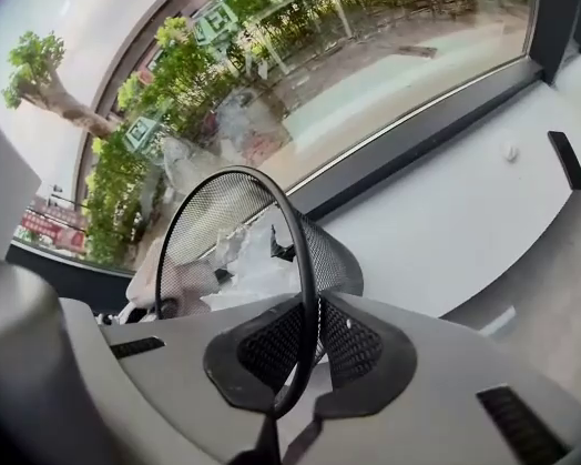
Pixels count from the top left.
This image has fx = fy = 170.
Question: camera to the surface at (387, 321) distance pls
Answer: The camera is 6.3cm from the surface at (387, 321).

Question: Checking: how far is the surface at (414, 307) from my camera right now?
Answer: The depth is 22.2cm.

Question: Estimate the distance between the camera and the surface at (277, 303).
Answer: Estimated at 9.5cm.

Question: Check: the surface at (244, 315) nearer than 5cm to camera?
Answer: No.

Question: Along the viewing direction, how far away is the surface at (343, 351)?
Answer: It's 7.9cm away.

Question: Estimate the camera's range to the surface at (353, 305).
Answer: It's about 8.2cm away.

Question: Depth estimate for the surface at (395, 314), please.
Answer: 6.7cm from the camera.

